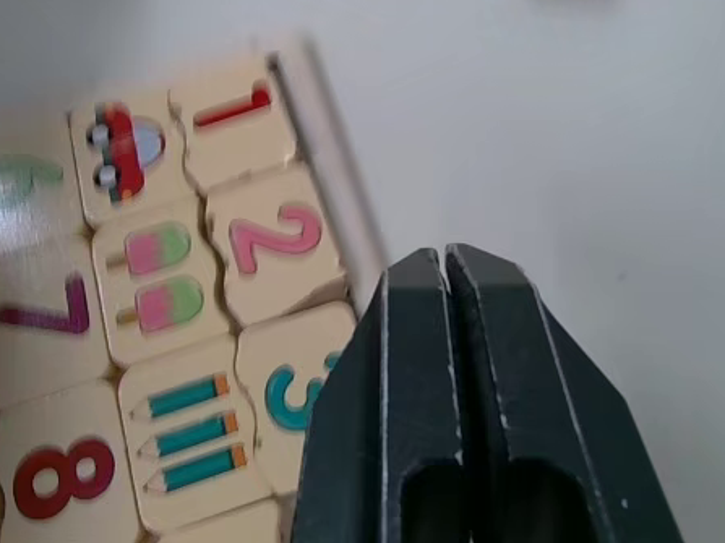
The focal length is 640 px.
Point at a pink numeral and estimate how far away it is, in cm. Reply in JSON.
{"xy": [248, 235], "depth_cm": 15.4}
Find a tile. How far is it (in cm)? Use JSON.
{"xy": [59, 446], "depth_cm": 13.7}
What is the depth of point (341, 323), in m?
0.148
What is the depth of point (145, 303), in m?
0.148
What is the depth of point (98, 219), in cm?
15.7
